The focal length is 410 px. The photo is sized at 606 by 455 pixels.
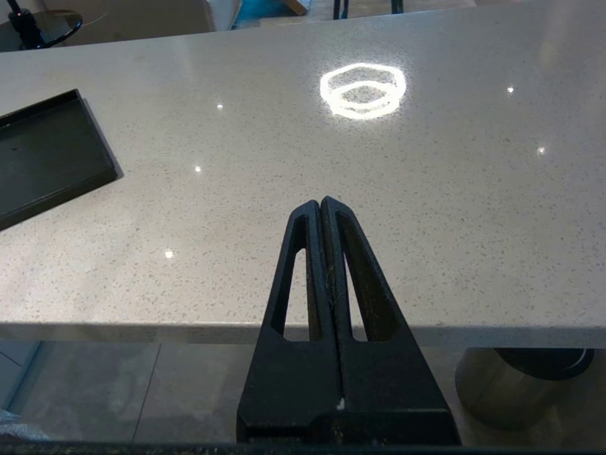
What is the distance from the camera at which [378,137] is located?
475 mm

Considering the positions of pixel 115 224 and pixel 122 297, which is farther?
pixel 115 224

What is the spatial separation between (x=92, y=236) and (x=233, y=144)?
0.191m

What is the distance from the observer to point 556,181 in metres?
0.407

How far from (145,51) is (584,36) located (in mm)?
684

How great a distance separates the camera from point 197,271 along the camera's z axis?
36.7cm

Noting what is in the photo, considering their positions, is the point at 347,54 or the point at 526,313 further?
the point at 347,54

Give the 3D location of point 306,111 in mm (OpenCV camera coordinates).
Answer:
(4, -148, 522)

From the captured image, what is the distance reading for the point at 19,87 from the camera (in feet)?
2.180

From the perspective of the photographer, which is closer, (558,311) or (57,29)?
(558,311)

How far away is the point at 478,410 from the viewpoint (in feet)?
3.209

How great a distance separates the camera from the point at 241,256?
375mm

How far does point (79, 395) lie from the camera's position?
1.119 metres

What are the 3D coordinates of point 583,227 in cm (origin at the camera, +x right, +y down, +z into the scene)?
(25.0, 0.0, 36.9)

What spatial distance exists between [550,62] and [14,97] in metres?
0.800

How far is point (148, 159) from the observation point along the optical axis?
19.31 inches

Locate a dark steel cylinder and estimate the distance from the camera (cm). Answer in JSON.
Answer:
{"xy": [514, 380], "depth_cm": 83.2}

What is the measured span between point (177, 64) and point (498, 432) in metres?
1.061
